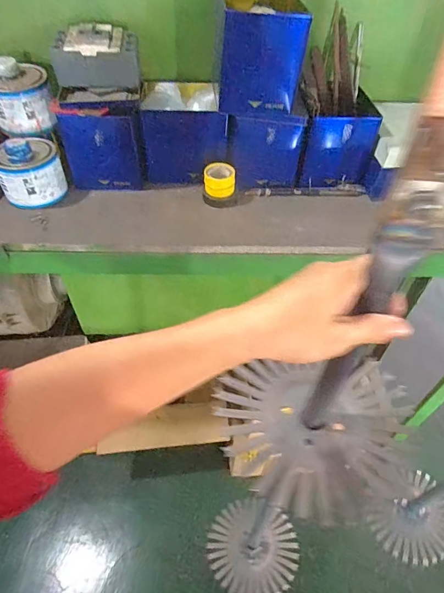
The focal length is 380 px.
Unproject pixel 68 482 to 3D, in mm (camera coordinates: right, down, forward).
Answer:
(-510, 620, 1276)

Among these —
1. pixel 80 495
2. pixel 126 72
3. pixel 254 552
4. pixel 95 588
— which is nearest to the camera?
pixel 126 72

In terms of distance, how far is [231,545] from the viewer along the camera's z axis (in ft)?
2.969

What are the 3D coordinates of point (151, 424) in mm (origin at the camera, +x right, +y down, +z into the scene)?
(-222, 404, 1205)

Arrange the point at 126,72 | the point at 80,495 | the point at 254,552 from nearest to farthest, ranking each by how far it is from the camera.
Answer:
the point at 126,72
the point at 254,552
the point at 80,495

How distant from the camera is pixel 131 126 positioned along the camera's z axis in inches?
26.82

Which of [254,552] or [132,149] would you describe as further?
[254,552]

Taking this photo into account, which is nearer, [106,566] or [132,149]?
[132,149]

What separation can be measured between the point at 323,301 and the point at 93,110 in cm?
58.2

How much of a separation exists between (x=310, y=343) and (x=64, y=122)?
62.3 cm

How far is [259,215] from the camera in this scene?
0.689 m

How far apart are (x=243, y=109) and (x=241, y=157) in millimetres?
82

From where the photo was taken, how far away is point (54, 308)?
4.650ft

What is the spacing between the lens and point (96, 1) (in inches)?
27.53

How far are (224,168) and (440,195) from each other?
54.7 cm

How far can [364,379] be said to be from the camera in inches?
17.88

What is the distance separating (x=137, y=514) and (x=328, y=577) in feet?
2.090

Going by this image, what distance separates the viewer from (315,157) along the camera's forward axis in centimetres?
72.2

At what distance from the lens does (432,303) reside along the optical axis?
2.090 m

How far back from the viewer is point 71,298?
1.290 meters

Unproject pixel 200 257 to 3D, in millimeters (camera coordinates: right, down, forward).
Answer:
(-38, -68, 672)

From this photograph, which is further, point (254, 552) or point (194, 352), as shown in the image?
point (254, 552)

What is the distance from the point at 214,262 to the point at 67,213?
285mm
